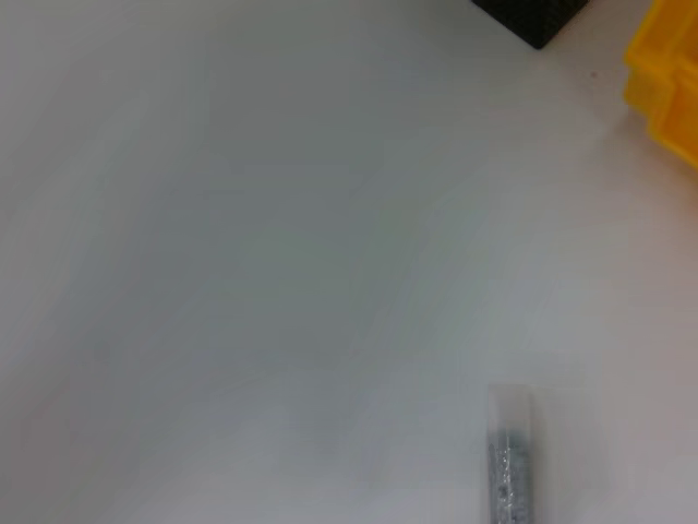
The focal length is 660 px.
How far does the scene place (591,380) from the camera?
0.743ft

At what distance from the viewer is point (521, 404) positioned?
22.9 centimetres

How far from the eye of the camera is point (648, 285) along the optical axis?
23.0cm

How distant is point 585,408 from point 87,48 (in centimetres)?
25.8

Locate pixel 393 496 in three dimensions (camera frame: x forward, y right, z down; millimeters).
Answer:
(231, 13, 81)

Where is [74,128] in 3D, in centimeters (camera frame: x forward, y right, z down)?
(29.3, -12.4, -5.9)

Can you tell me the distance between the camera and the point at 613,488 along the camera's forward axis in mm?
218

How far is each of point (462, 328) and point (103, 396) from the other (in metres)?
0.14

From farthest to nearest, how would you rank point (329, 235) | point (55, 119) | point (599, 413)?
point (55, 119)
point (329, 235)
point (599, 413)

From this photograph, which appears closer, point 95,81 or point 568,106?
point 568,106

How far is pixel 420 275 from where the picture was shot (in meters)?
0.25

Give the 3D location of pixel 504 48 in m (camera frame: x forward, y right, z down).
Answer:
(0.260, 0.058, -0.084)

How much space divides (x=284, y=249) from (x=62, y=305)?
96mm

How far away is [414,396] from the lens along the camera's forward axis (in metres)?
0.24

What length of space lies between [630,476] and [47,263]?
238 millimetres

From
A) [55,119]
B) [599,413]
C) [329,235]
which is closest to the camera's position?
[599,413]

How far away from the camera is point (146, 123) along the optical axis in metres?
0.29

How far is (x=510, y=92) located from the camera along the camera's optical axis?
0.838 ft

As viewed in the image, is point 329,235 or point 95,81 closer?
point 329,235

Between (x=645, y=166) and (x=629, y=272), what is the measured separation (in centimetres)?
3.9

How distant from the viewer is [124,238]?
275mm

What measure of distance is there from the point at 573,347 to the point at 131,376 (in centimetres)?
16.7
